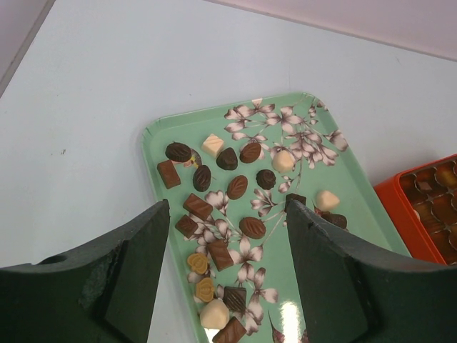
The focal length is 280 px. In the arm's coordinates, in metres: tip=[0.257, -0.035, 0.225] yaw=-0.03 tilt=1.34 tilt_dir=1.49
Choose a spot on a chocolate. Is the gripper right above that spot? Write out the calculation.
Chocolate: pixel (198, 207)
Going straight down, the gripper lands at: (198, 262)
Gap right in the image ≈ -0.003 m
Gap up in the image ≈ 0.067 m
Image right, in the arm's axes = (cos(yaw), sin(yaw)) = (cos(-0.03), sin(-0.03)) = (1.000, -0.030)
Image up, in the arm's axes = (-sin(yaw), cos(yaw)) = (0.030, 1.000)
Move = gap right × image right + gap up × image up = -0.003 × (1.000, -0.030) + 0.067 × (0.030, 1.000) = (-0.001, 0.067) m
Target = tip + move = (0.257, -0.035) + (-0.001, 0.067) = (0.256, 0.032) m
Distance to move = √((-0.001)² + 0.067²) = 0.067 m
Lined up (within 0.02 m)? 0.067 ≥ 0.02, so no
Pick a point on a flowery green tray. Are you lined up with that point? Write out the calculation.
Flowery green tray: pixel (294, 123)
Going straight down, the gripper lands at: (198, 262)
Gap right in the image ≈ 0.147 m
Gap up in the image ≈ 0.224 m
Image right, in the arm's axes = (cos(yaw), sin(yaw)) = (cos(-0.03), sin(-0.03)) = (1.000, -0.030)
Image up, in the arm's axes = (-sin(yaw), cos(yaw)) = (0.030, 1.000)
Move = gap right × image right + gap up × image up = 0.147 × (1.000, -0.030) + 0.224 × (0.030, 1.000) = (0.154, 0.220) m
Target = tip + move = (0.257, -0.035) + (0.154, 0.220) = (0.411, 0.185) m
Distance to move = √(0.154² + 0.220²) = 0.269 m
Lined up (within 0.02 m)? 0.269 ≥ 0.02, so no
